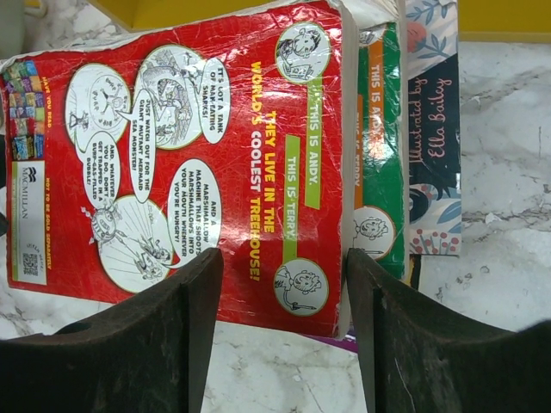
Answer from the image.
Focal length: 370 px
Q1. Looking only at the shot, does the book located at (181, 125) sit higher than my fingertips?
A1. yes

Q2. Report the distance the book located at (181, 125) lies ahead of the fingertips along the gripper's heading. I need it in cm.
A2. approximately 5.3 cm

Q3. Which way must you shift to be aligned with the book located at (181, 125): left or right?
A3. left

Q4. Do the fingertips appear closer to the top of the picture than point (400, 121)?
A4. no

